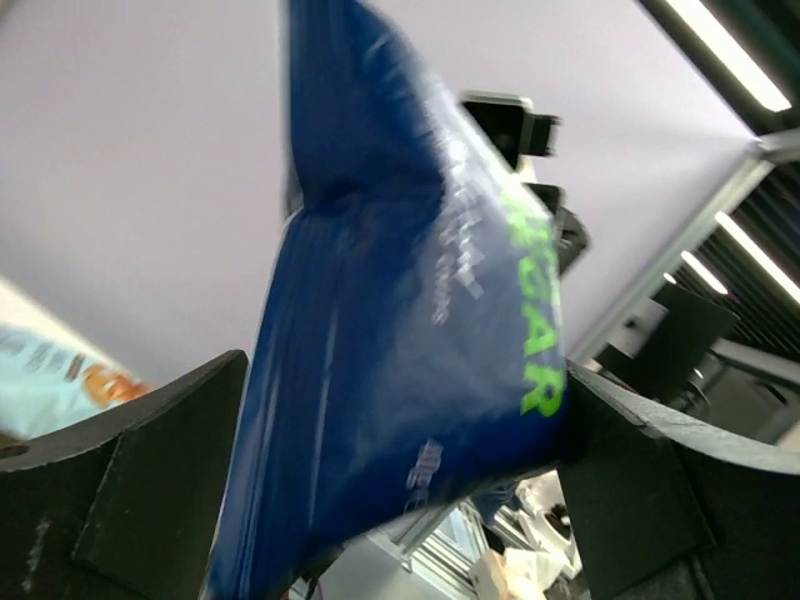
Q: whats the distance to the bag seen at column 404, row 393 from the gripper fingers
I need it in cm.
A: 6.3
